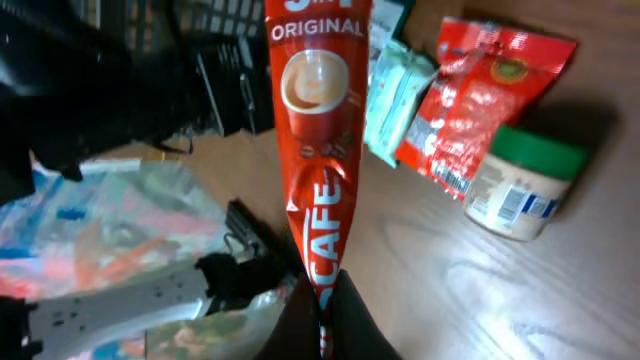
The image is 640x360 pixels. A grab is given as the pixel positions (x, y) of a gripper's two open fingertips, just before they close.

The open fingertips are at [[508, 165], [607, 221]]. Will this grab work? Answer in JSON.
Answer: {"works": false, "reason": "finger_hits_object"}

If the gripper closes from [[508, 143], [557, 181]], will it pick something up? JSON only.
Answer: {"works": false, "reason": "too_narrow"}

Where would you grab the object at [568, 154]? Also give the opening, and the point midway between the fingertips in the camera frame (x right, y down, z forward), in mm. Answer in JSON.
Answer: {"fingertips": [[473, 163], [576, 207]], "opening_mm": 85, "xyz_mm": [173, 4, 274]}

